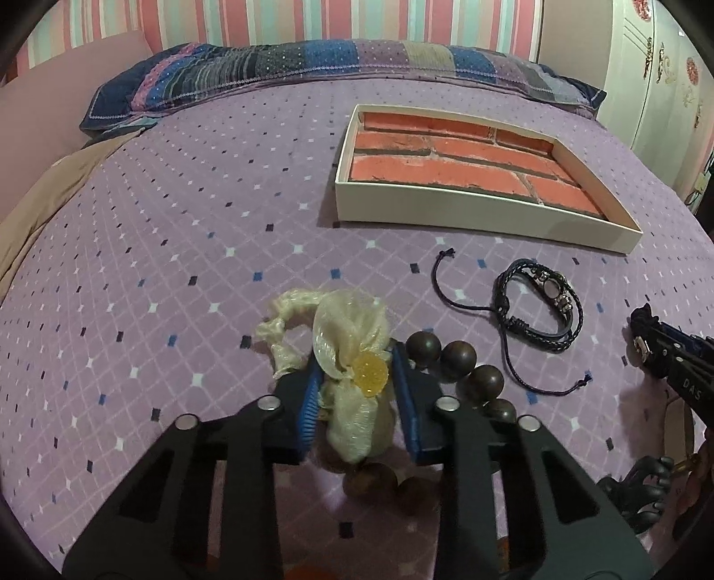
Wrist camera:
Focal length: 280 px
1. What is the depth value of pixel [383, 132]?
approximately 33.9 centimeters
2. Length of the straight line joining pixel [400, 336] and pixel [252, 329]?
approximately 8.7 centimeters
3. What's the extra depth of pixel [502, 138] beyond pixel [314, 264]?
approximately 15.4 centimeters
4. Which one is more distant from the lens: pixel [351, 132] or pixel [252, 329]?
pixel [351, 132]
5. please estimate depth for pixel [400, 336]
approximately 15.4 centimeters
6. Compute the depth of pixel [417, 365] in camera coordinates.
approximately 13.9 centimeters
